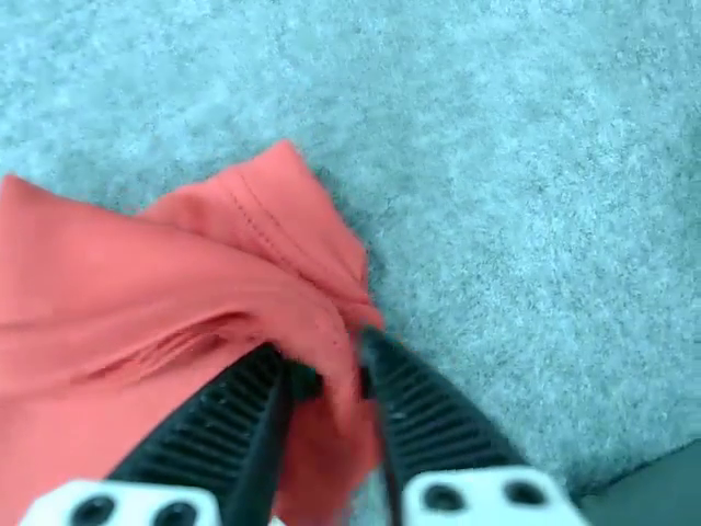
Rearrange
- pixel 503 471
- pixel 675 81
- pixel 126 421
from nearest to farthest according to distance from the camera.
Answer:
1. pixel 503 471
2. pixel 126 421
3. pixel 675 81

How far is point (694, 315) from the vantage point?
0.215 metres

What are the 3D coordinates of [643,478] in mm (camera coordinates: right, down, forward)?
(119, 86, 194)

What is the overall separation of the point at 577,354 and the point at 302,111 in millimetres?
149

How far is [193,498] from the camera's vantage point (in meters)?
0.072

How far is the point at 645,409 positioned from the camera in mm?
205

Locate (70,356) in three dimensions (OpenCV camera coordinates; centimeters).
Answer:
(-7.9, 3.0, 14.9)

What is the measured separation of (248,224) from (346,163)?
0.064 m

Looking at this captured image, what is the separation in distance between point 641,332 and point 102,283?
208mm

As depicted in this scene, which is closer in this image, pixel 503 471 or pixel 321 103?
pixel 503 471

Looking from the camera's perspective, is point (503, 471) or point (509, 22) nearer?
point (503, 471)

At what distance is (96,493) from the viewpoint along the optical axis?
0.238 ft

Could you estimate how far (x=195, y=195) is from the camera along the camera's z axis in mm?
154

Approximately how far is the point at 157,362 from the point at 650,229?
0.676 feet

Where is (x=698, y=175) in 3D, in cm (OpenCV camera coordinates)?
(16.3, -3.7, 22.5)

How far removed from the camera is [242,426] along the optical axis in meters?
0.095

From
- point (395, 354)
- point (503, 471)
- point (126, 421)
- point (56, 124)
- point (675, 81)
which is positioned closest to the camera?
point (503, 471)

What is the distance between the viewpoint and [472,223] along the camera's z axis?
20.5 centimetres

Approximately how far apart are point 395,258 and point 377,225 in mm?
15

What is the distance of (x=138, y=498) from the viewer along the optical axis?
2.84 inches

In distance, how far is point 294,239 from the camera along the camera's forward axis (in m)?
0.153

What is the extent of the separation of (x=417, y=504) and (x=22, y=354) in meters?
0.131

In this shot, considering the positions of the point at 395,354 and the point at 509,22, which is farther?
the point at 509,22
